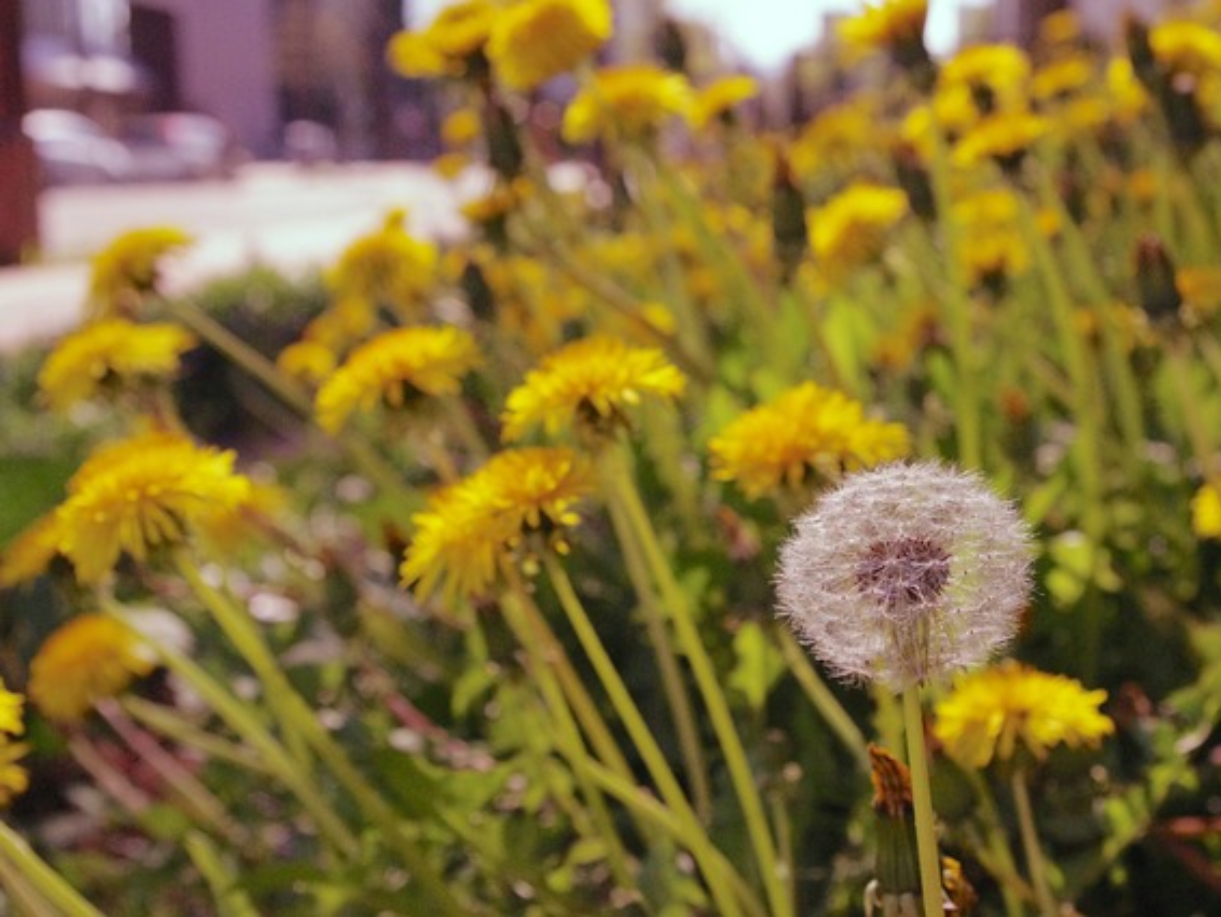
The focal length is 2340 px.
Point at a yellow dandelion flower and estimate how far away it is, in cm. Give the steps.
Position in the image: (801, 441)
Edges: (710, 454), (904, 428)
Apparent size = √((904 - 710)² + (454 - 428)²) = 196 px
Physical size ≈ 4.4 cm
Depth = focal length × physical size / apparent size = 2340 × 4.4 / 196 = 52.5 cm
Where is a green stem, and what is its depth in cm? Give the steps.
Position in the image: (956, 305)
Edges: (935, 124), (973, 464)
Apparent size = √((973 - 935)² + (464 - 124)²) = 342 px
Physical size ≈ 10.3 cm
Depth = focal length × physical size / apparent size = 2340 × 10.3 / 342 = 70.5 cm
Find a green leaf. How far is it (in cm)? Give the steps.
Position in the image: (756, 665)
Edges: (751, 622), (758, 710)
Apparent size = √((758 - 751)² + (710 - 622)²) = 88 px
Physical size ≈ 2.3 cm
Depth = focal length × physical size / apparent size = 2340 × 2.3 / 88 = 61.2 cm
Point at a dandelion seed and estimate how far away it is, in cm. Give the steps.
Position in the image: (904, 575)
Edges: (779, 603), (1030, 546)
Apparent size = √((1030 - 779)² + (603 - 546)²) = 257 px
Physical size ≈ 4.5 cm
Depth = focal length × physical size / apparent size = 2340 × 4.5 / 257 = 41.0 cm
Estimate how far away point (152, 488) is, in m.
0.532
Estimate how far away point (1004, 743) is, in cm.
50.9
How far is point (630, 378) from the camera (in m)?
0.530
